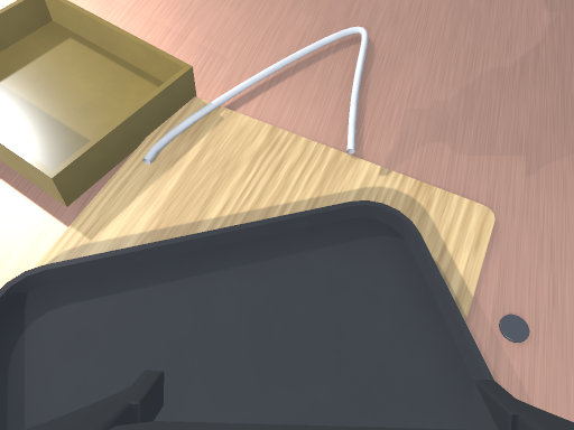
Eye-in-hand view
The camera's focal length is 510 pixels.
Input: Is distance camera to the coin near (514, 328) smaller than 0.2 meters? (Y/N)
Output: N
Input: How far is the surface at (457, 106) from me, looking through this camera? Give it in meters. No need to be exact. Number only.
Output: 0.43
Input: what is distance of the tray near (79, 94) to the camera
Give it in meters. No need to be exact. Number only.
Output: 0.42
